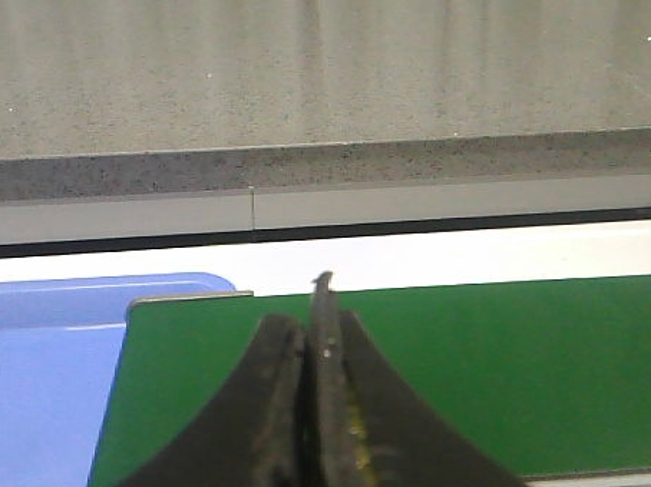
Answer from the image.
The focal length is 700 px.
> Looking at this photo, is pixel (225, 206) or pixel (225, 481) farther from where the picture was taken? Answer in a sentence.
Of pixel (225, 206) and pixel (225, 481), the one with the larger depth is pixel (225, 206).
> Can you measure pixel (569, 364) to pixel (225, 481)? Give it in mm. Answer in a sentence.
The 3D distance between pixel (569, 364) and pixel (225, 481) comes to 354 mm.
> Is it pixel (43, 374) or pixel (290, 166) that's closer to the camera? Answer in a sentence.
Comparing pixel (43, 374) with pixel (290, 166), the nearer to the camera is pixel (43, 374).
